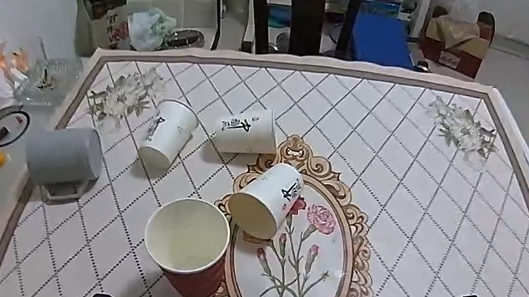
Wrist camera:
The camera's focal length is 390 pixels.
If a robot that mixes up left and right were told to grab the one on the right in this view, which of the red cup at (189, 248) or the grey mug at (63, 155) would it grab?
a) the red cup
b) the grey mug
b)
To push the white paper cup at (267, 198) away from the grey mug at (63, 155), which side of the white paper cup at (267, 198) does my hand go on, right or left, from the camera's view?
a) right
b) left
b)
